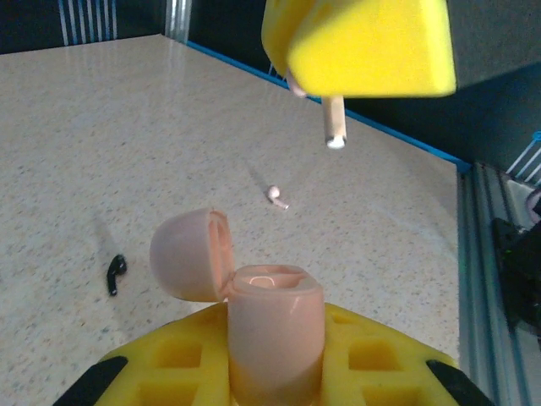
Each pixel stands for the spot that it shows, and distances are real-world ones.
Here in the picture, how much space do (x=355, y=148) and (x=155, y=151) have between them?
0.32 meters

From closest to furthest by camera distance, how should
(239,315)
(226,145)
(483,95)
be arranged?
(239,315) < (226,145) < (483,95)

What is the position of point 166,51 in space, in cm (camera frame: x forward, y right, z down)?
(68.5, -21.9, -31.7)

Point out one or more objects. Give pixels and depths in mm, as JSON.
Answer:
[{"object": "domed lid", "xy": [188, 254], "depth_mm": 64}, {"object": "charging case", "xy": [275, 326], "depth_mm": 59}]

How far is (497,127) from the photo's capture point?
60.7 cm

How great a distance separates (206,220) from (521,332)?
1.293ft

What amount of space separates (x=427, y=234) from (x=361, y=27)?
396mm

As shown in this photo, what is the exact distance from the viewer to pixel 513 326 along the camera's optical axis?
0.33 meters

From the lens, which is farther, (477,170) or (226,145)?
(477,170)

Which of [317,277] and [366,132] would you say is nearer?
[317,277]

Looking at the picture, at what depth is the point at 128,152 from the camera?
1.278 ft

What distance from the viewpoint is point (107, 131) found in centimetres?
41.2

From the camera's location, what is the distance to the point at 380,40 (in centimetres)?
7.3

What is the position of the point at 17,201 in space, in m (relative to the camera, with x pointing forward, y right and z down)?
(0.293, -0.228, -0.001)

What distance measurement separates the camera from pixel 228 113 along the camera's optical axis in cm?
53.4

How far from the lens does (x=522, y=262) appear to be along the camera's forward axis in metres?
0.39

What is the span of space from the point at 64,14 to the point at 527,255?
2.532 feet

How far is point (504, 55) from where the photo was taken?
3.15 inches
